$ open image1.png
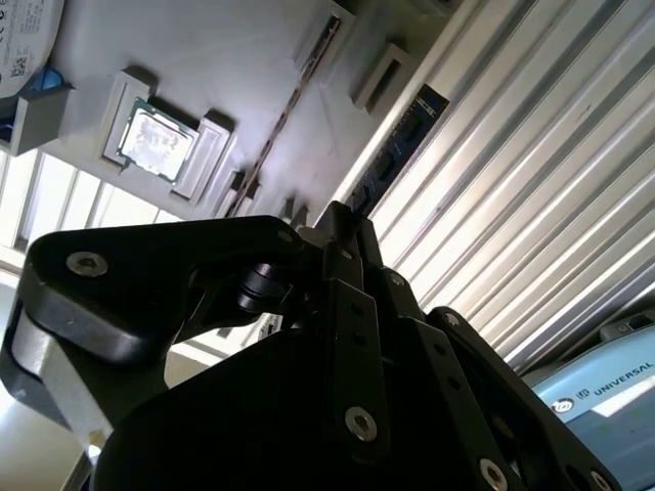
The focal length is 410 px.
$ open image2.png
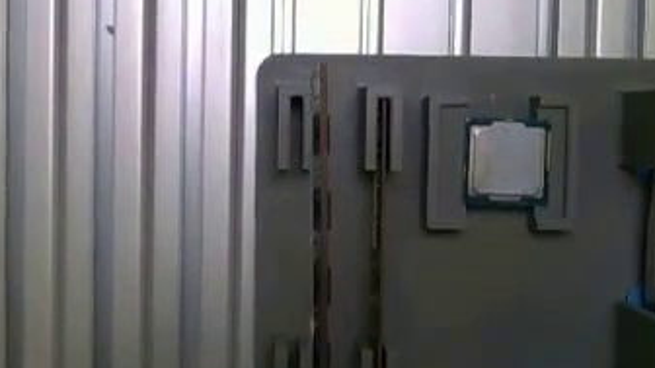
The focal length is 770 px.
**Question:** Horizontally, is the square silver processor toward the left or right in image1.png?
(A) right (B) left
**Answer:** B

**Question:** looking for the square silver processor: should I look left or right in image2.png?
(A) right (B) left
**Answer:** A

